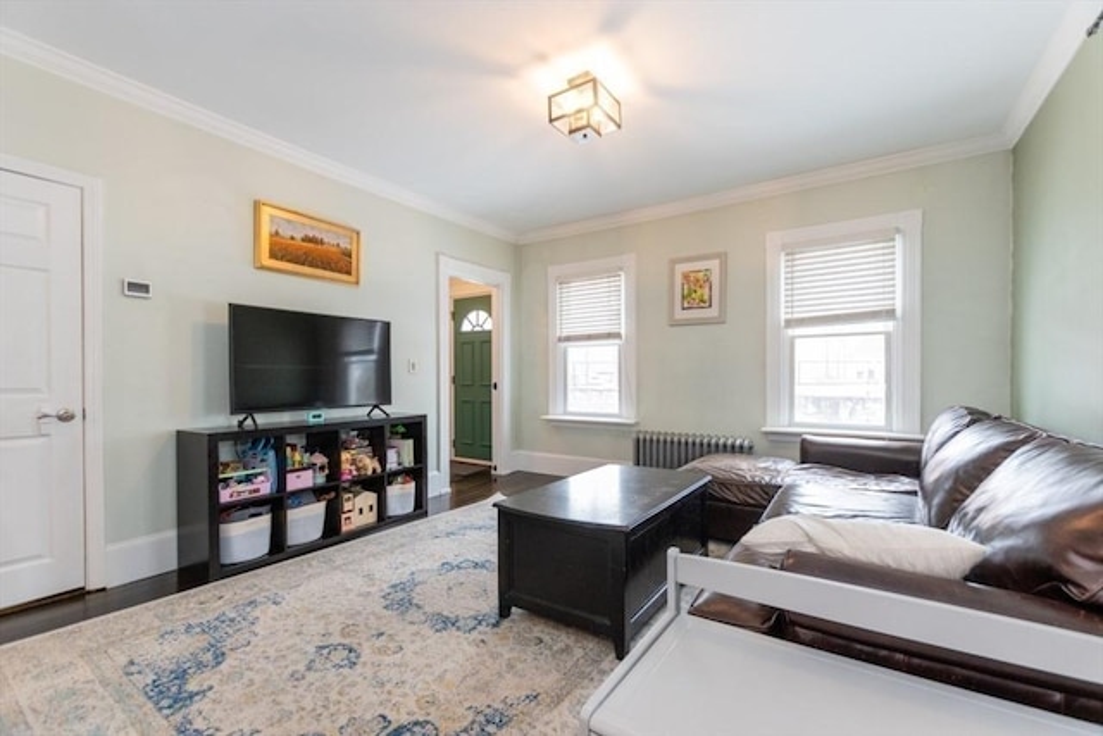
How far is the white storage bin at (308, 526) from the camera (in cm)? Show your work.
Endpoints: (306, 504), (306, 543)
True size ≈ 24.6 cm
Apparent size = 543 - 504 = 39 px
Focal length ≈ 480 px
Depth = focal length × true size / apparent size = 480 × 24.6 / 39 = 302.8 cm
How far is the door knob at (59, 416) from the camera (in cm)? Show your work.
Endpoints: (38, 414), (76, 416)
True size ≈ 19.4 cm
Apparent size = √((76 - 38)² + (416 - 414)²) = 38 px
Depth = focal length × true size / apparent size = 480 × 19.4 / 38 = 245.1 cm
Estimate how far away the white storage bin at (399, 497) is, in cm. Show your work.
Endpoints: (400, 483), (400, 516)
True size ≈ 24.8 cm
Apparent size = 516 - 483 = 33 px
Depth = focal length × true size / apparent size = 480 × 24.8 / 33 = 360.7 cm
